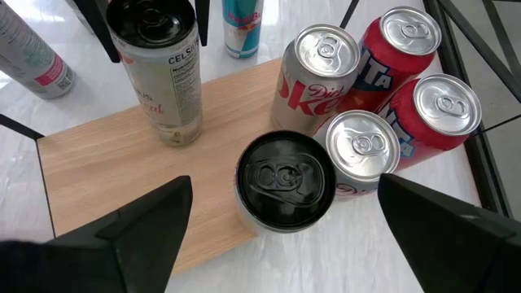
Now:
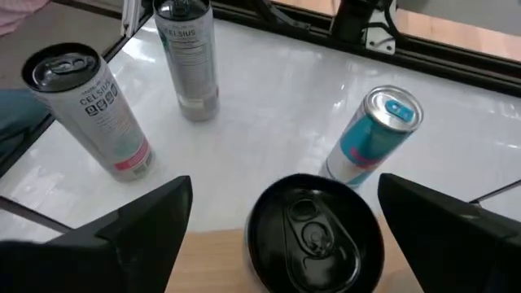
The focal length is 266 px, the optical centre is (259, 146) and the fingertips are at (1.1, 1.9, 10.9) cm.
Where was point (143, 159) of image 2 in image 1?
[62, 72]
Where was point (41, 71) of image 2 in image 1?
out of view
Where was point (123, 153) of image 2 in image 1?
[39, 64]
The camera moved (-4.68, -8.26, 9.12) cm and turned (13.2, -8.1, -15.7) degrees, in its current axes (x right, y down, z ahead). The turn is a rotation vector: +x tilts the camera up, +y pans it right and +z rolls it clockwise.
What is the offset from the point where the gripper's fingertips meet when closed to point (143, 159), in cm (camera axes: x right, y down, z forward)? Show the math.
In image 1: (62, 72)
Lens distortion: small
With the camera's turn undone = (62, 72) rotated by (-13.2, 8.1, 15.7) degrees = (138, 99)
Disparity in y = 99 − 159 = -60 px
Pixels from centre = 99 − 146 = -47 px
Depth = (focal length × move down − pixels from centre × move ahead) ÷ disparity = (266 × (-8.26) − (-47) × 9.12) ÷ (-60) = (-2197.16 − (-428.64)) ÷ (-60) = -1768.52 ÷ (-60) = 29.5 cm
Right of the camera = (x − centre x) × depth ÷ focal length = (143 − 259) × 29.5 ÷ 266 = -12.9 cm
Down from the camera = (y − centre y) × depth ÷ focal length = (159 − 146) × 29.5 ÷ 266 = 1.4 cm
Offset = (right, down, depth) − fingertips = (-12.9, 1.4, 29.5) − (1.1, 1.9, 10.9) = (-14.0, -0.5, 18.6) cm
If I closed now, would that point be between the fingertips? no
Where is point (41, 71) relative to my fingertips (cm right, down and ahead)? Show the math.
In image 1: out of view, so can't triangulate
Estimated depth ≈ 19.6 cm
Right of the camera ≈ -16.4 cm
Down from the camera ≈ -5.6 cm
Offset = (right, down, depth) − fingertips = (-16.4, -5.6, 19.6) − (1.1, 1.9, 10.9) = (-17.5, -7.5, 8.7) cm
If I closed now, would that point be between the fingertips? no
